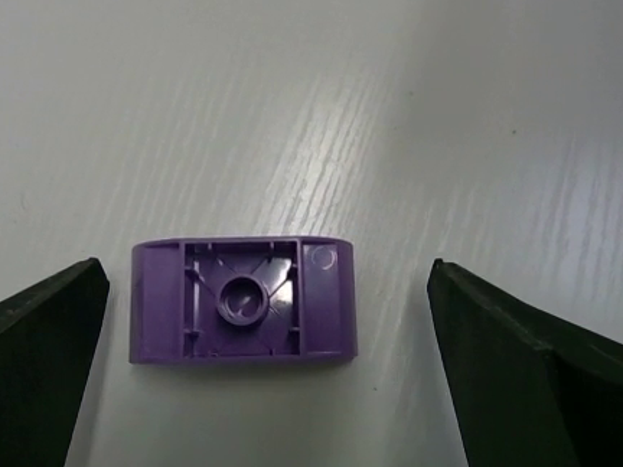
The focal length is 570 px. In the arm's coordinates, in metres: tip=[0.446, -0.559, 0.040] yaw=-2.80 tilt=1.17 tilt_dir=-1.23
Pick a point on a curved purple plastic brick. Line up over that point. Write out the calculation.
Curved purple plastic brick: pixel (232, 299)
Where the gripper would land: (265, 277)
Offset right in the picture ≈ -0.009 m
Offset up in the picture ≈ -0.006 m
Picture right, in the arm's axes = (cos(yaw), sin(yaw)) = (cos(-2.80), sin(-2.80)) = (-0.942, -0.335)
Picture up, in the arm's axes = (-sin(yaw), cos(yaw)) = (0.335, -0.942)
Move = offset right · picture right + offset up · picture up = -0.009 · (-0.942, -0.335) + (-0.006) · (0.335, -0.942) = (0.006, 0.009) m
New position = tip + move = (0.446, -0.559) + (0.006, 0.009) = (0.452, -0.550) m
Distance to move = √(0.006² + 0.009²) = 0.011 m
Lined up before moving (within 0.02 m)? 0.011 < 0.02, so yes
